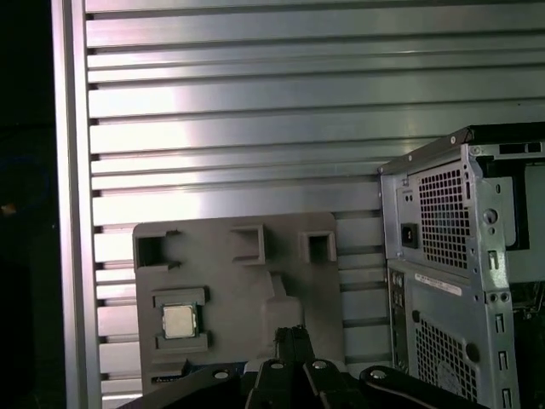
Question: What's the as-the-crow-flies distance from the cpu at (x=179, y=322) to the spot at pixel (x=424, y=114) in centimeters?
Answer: 35.2

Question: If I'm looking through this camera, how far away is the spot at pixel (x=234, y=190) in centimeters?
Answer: 37.1

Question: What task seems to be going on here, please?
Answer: Assembling or disassembling a computer

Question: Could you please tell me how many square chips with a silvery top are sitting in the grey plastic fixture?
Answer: There is one square chip in the grey plastic fixture.

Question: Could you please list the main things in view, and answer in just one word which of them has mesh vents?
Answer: Computer

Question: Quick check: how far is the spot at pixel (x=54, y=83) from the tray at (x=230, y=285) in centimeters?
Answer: 29.8

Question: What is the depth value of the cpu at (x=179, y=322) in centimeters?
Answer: 34.5

